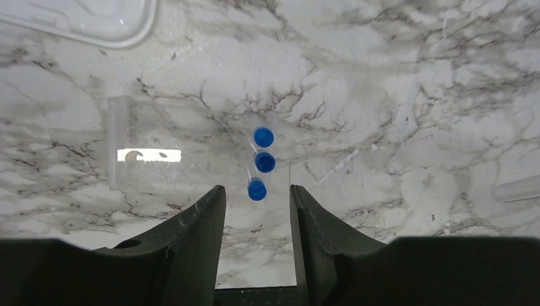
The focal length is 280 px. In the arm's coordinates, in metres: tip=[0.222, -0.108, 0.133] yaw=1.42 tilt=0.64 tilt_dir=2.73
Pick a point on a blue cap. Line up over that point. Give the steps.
Blue cap: pixel (263, 135)
Spot straight below the gripper: (238, 144)
Gap right in the image ≈ 0.009 m
Gap up in the image ≈ 0.024 m
Image right, in the arm's axes = (cos(yaw), sin(yaw)) = (cos(1.42), sin(1.42)) = (0.150, 0.989)
Image up, in the arm's axes = (-sin(yaw), cos(yaw)) = (-0.989, 0.150)
Move = gap right × image right + gap up × image up = 0.009 × (0.150, 0.989) + 0.024 × (-0.989, 0.150) = (-0.022, 0.013) m
Target = tip + move = (0.222, -0.108) + (-0.022, 0.013) = (0.200, -0.095) m
Distance to move = √((-0.022)² + 0.013²) = 0.026 m
Lined up to begin with (within 0.02 m)? 0.026 ≥ 0.02, so no
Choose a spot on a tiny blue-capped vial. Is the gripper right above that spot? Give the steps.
Tiny blue-capped vial: pixel (265, 160)
Spot straight below the gripper: (238, 144)
Gap right in the image ≈ 0.010 m
Gap up in the image ≈ 0.007 m (measured parallel to the ground, though from here the point appears below the landing spot)
Image right, in the arm's axes = (cos(yaw), sin(yaw)) = (cos(1.42), sin(1.42)) = (0.150, 0.989)
Image up, in the arm's axes = (-sin(yaw), cos(yaw)) = (-0.989, 0.150)
Move = gap right × image right + gap up × image up = 0.010 × (0.150, 0.989) + 0.007 × (-0.989, 0.150) = (-0.005, 0.011) m
Target = tip + move = (0.222, -0.108) + (-0.005, 0.011) = (0.217, -0.097) m
Distance to move = √((-0.005)² + 0.011²) = 0.012 m
Lined up (within 0.02 m)? 0.012 < 0.02, so yes
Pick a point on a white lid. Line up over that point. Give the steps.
White lid: pixel (109, 23)
Spot straight below the gripper: (238, 144)
Gap right in the image ≈ -0.097 m
Gap up in the image ≈ 0.102 m
Image right, in the arm's axes = (cos(yaw), sin(yaw)) = (cos(1.42), sin(1.42)) = (0.150, 0.989)
Image up, in the arm's axes = (-sin(yaw), cos(yaw)) = (-0.989, 0.150)
Move = gap right × image right + gap up × image up = -0.097 × (0.150, 0.989) + 0.102 × (-0.989, 0.150) = (-0.115, -0.081) m
Target = tip + move = (0.222, -0.108) + (-0.115, -0.081) = (0.107, -0.189) m
Distance to move = √((-0.115)² + (-0.081)²) = 0.141 m
Lined up to begin with (within 0.02 m)? 0.141 ≥ 0.02, so no
